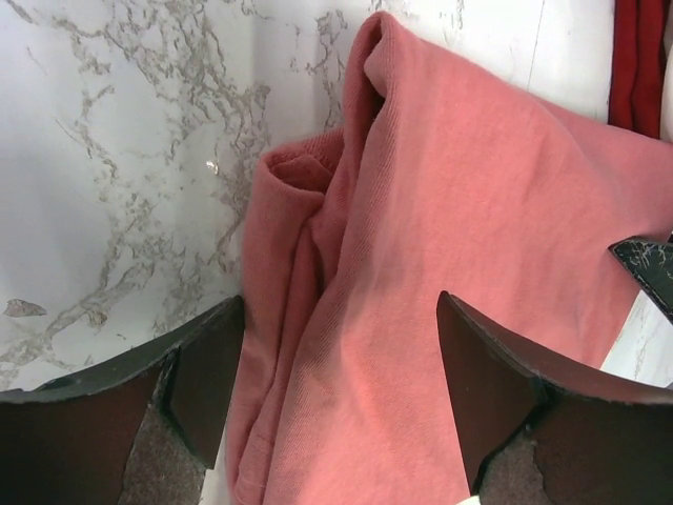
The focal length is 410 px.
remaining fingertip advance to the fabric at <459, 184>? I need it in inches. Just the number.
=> 1.6
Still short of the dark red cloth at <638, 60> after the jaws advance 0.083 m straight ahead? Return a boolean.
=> True
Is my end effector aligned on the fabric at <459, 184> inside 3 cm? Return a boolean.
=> False
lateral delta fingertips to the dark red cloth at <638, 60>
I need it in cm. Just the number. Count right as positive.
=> 17.6
